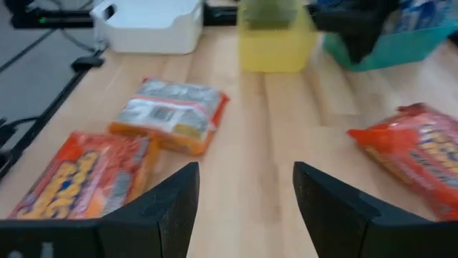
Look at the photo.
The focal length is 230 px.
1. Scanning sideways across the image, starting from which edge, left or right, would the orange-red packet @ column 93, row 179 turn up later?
right
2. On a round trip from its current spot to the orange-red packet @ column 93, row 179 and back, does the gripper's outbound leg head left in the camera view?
yes
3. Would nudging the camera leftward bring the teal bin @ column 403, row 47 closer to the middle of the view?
no
